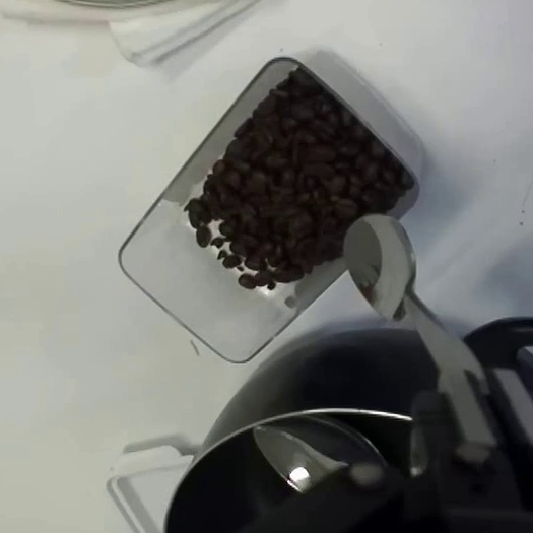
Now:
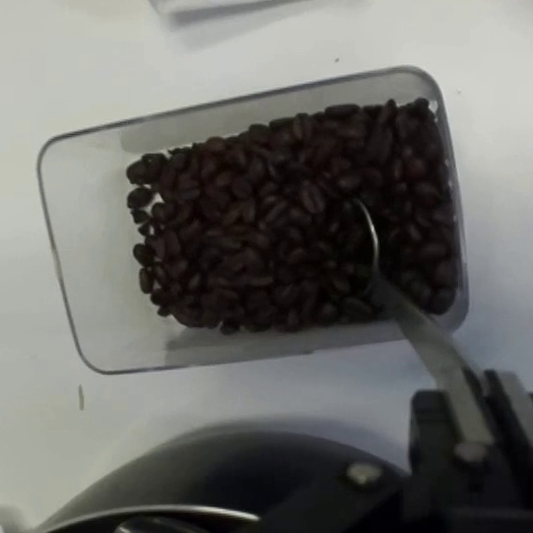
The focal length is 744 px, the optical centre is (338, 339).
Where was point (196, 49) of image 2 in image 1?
[177, 74]
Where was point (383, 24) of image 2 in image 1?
[307, 10]
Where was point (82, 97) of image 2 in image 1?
[111, 137]
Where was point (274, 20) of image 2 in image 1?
[225, 34]
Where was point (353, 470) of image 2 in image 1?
on the gripper
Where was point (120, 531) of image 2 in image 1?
[257, 430]
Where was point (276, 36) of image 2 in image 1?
[231, 45]
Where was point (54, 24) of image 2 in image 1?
[69, 89]
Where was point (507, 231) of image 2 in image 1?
[454, 138]
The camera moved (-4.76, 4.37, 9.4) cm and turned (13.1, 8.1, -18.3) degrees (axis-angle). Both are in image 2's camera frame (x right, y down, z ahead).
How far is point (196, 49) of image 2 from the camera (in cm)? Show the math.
Match in image 1: (177, 74)
Lens distortion: small
Without the rotation = (177, 74) rotated by (-13.1, -8.1, 18.3) degrees = (142, 195)
Parallax in y = 195 - 49 = 146 px
Pixels from centre = 195 - 339 = -144 px
Depth = (focal length * move down - pixels from centre * move ahead) / parallax = (744 * 4.37 - (-144) * 9.4) / 146 = (3251.28 - (-1353.6)) / 146 = 4604.88 / 146 = 31.5 cm
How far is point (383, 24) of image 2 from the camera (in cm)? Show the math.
Match in image 1: (307, 10)
Lens distortion: small
Without the rotation = (307, 10) rotated by (-13.1, -8.1, 18.3) degrees = (281, 184)
Parallax in y = 184 - 24 = 160 px
Pixels from centre = 184 - 339 = -155 px
Depth = (focal length * move down - pixels from centre * move ahead) / parallax = (744 * 4.37 - (-155) * 9.4) / 160 = (3251.28 - (-1457)) / 160 = 4708.28 / 160 = 29.4 cm
